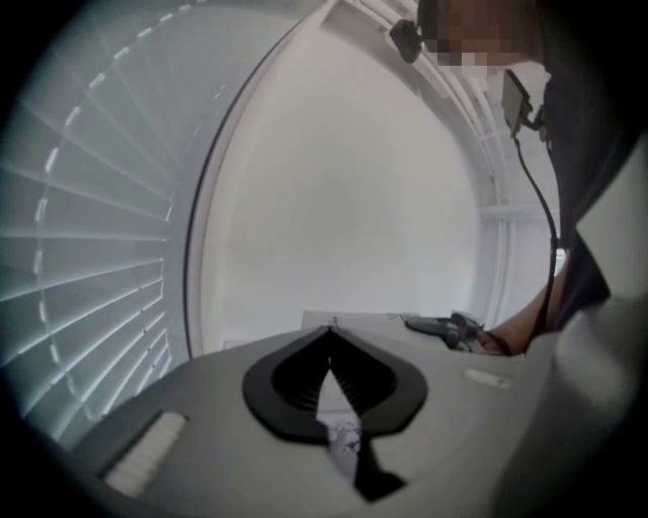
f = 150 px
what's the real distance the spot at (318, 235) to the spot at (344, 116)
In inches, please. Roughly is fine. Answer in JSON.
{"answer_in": 21}
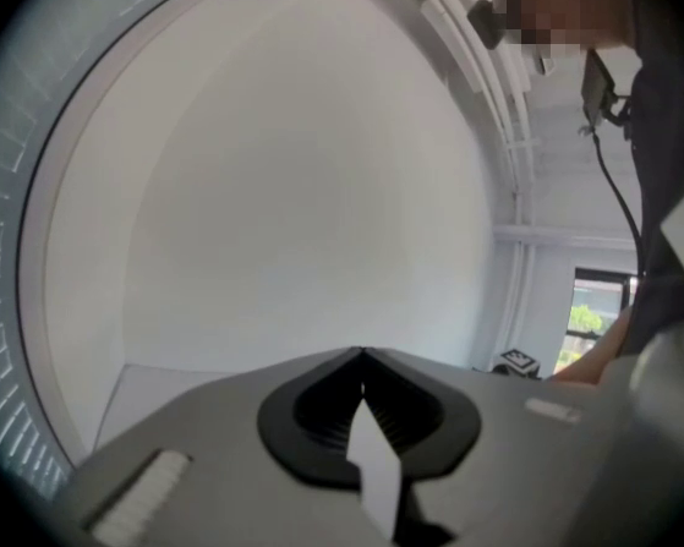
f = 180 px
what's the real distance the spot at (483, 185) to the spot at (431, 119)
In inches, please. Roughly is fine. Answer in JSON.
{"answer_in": 36}
